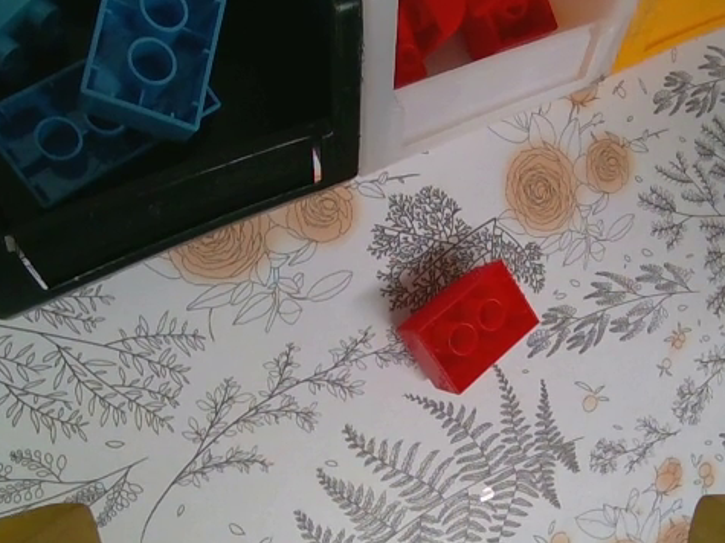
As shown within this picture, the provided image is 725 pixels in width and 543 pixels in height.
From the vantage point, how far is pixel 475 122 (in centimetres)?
22.5

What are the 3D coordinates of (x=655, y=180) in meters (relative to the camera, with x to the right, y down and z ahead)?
(0.148, -0.046, 0.298)

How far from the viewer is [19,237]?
15.6cm

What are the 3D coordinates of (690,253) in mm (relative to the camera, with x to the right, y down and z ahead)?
(171, -9, 304)

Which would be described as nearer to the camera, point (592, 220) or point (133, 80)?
point (133, 80)

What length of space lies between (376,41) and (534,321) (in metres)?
0.128

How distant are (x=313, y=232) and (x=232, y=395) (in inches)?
2.74

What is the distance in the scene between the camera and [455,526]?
25.0cm

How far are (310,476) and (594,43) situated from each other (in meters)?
0.202

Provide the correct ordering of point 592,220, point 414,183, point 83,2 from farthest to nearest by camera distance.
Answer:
point 592,220
point 414,183
point 83,2

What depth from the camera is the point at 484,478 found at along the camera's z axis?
0.839 feet

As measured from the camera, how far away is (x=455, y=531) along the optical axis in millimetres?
250

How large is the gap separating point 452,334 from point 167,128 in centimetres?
12.5

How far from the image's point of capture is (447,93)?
20.7 centimetres

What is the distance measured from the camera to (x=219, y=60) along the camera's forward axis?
212 millimetres

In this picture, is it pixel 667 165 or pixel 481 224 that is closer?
pixel 481 224

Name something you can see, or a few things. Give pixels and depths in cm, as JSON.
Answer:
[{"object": "black bin", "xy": [179, 202], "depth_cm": 17.9}]

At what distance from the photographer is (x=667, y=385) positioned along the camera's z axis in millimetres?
295
